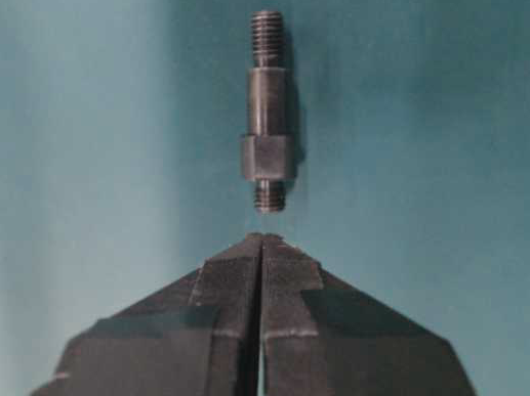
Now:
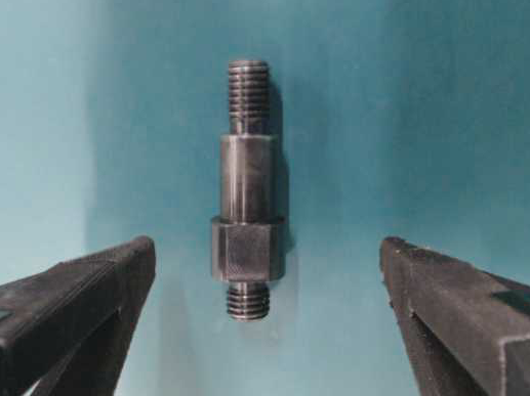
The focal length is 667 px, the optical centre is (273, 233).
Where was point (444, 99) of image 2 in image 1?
[417, 39]
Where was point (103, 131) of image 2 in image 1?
[157, 69]
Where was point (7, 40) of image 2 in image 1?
[86, 0]
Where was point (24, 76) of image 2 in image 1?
[98, 27]
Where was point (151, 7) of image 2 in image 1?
out of view
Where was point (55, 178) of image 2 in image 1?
[122, 106]
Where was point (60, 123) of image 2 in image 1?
[126, 63]
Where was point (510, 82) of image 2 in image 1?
[468, 24]
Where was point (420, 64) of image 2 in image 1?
[398, 12]
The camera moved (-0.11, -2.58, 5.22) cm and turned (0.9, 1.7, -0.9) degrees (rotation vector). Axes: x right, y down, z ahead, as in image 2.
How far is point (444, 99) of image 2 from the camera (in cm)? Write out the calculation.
In image 1: (417, 39)
Lens distortion: small
Corrected for the turn = (417, 39) rotated by (-0.9, -1.7, 0.9) degrees = (399, 54)
Parallax in x = 399 - 444 = -45 px
Pixels from centre = 399 - 273 = 126 px
Depth = (focal length × move right - pixels from centre × move ahead) / parallax = (667 × (-0.11) - 126 × 5.22) / (-45) = (-73.37 - 657.72) / (-45) = -731.09 / (-45) = 16.2 cm
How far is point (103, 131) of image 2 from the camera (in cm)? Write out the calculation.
In image 1: (157, 69)
Lens distortion: small
Corrected for the turn = (157, 69) rotated by (-0.9, -1.7, 0.9) degrees = (139, 77)
Parallax in y = 77 - 131 = -54 px
Pixels from centre = 77 - 233 = -156 px
Depth = (focal length × move down - pixels from centre × move ahead) / parallax = (667 × (-2.58) - (-156) × 5.22) / (-54) = (-1720.86 - (-814.32)) / (-54) = -906.54 / (-54) = 16.8 cm
